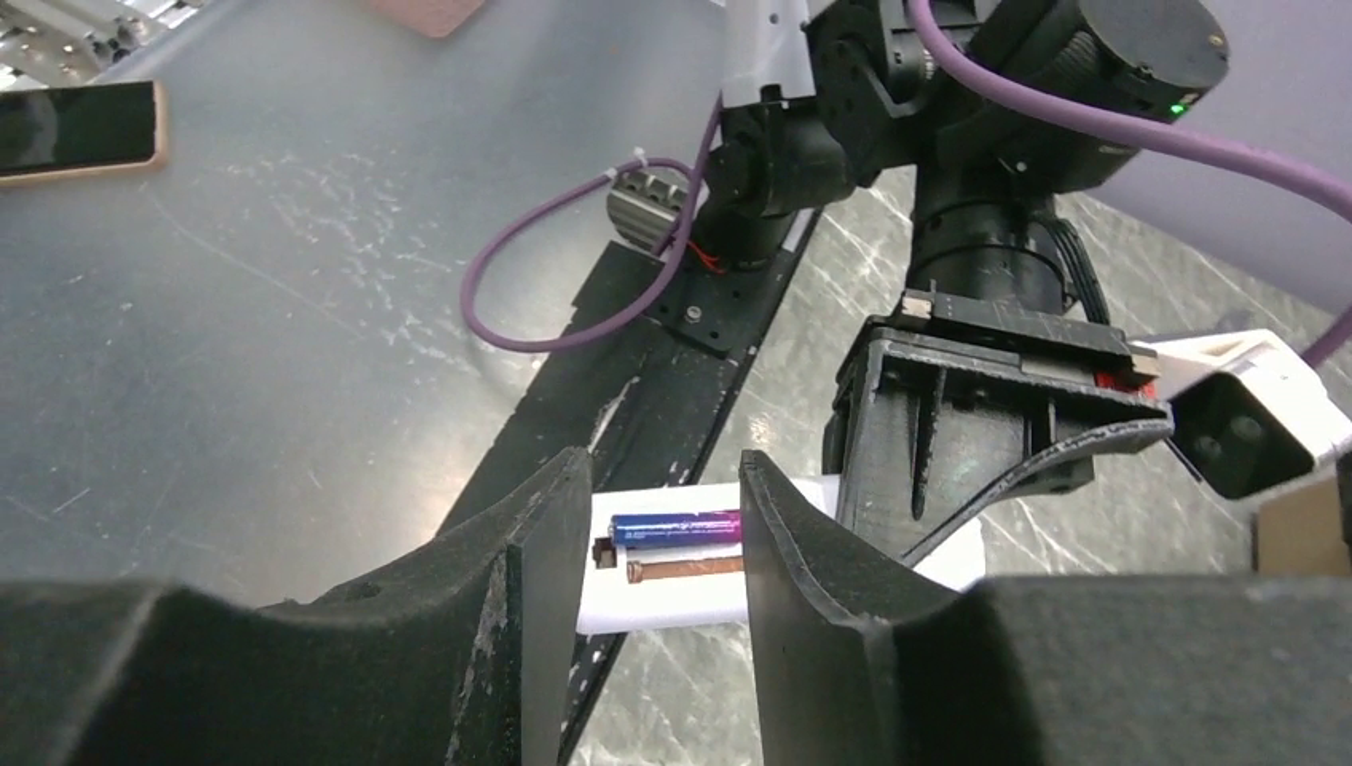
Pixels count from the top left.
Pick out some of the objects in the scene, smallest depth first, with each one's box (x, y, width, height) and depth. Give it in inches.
- white plastic tray: [577, 476, 408, 159]; 8.5 in
- brown cylindrical rod: [627, 555, 116, 29]; 8.6 in
- blue cylindrical battery: [611, 511, 130, 38]; 8.6 in
- black smartphone: [0, 81, 166, 104]; 17.9 in
- cardboard box: [1255, 477, 97, 99]; 18.7 in

